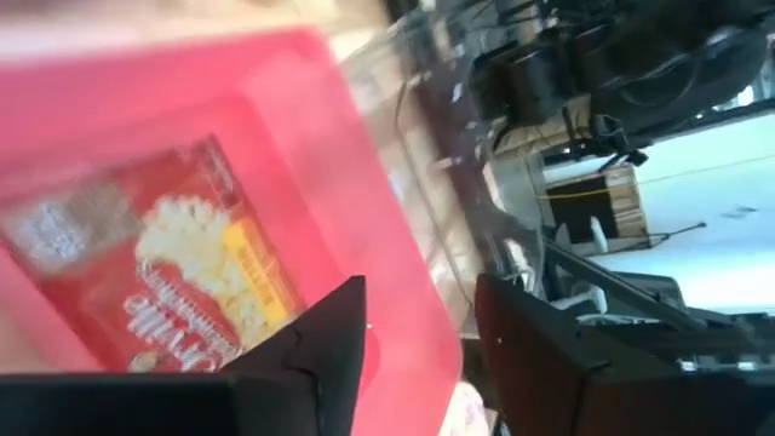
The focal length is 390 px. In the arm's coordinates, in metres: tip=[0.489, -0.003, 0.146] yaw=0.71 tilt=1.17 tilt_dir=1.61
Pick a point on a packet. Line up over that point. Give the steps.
Packet: pixel (182, 285)
Spot straight below the gripper: (170, 336)
Error right in the picture ≈ 0.000 m
Error up in the picture ≈ 0.024 m
Picture right, in the arm's axes = (cos(yaw), sin(yaw)) = (cos(0.71), sin(0.71)) = (0.758, 0.652)
Picture up, in the arm's axes = (-sin(yaw), cos(yaw)) = (-0.652, 0.758)
Move = error right × picture right + error up × picture up = 0.000 × (0.758, 0.652) + 0.024 × (-0.652, 0.758) = (-0.016, 0.018) m
Goal = tip + move = (0.489, -0.003) + (-0.016, 0.018) = (0.473, 0.015) m
Length of the move = √((-0.016)² + 0.018²) = 0.024 m
Lined up already (within 0.02 m)? 0.024 ≥ 0.02, so no
